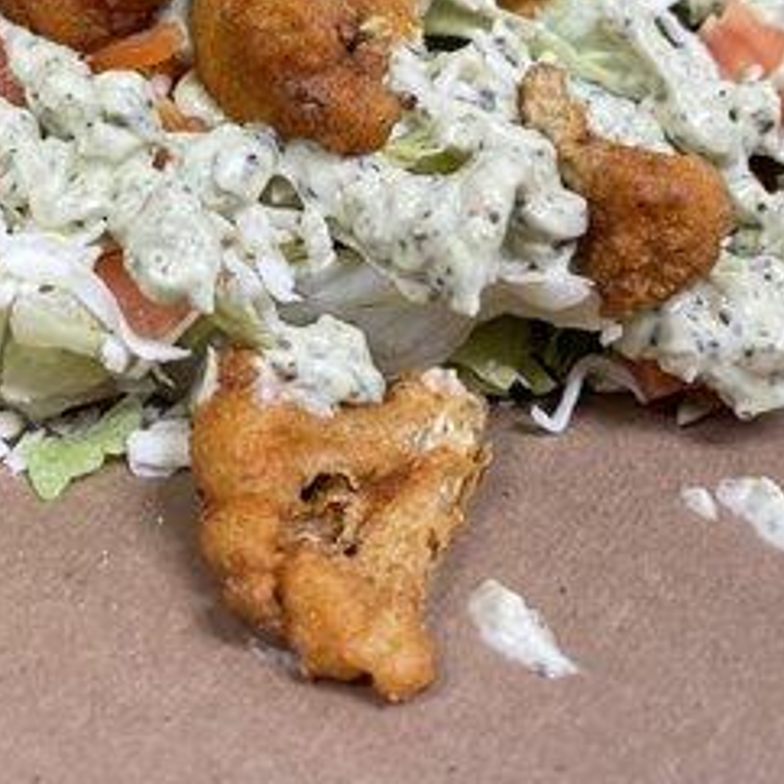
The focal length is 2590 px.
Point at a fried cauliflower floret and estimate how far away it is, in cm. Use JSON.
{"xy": [335, 516], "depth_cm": 30.9}
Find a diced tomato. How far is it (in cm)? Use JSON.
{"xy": [769, 56], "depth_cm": 35.6}
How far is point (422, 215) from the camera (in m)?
0.316
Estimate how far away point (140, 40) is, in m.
0.344
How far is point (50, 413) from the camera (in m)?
0.335
